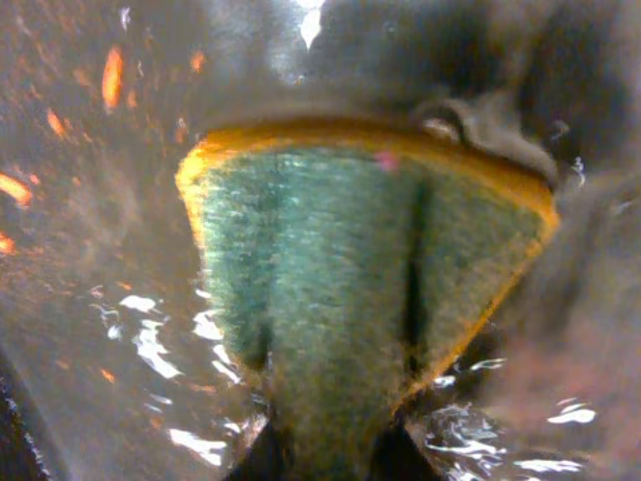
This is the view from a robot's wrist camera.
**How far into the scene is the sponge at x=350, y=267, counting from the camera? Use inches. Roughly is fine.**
3 inches.

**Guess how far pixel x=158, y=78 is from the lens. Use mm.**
81 millimetres.

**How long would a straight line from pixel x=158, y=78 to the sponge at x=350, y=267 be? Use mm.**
50 millimetres.

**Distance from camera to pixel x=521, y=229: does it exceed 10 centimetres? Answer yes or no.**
No.

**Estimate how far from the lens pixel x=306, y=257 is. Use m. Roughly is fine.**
0.07 metres.

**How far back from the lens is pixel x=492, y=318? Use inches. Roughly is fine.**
3 inches.

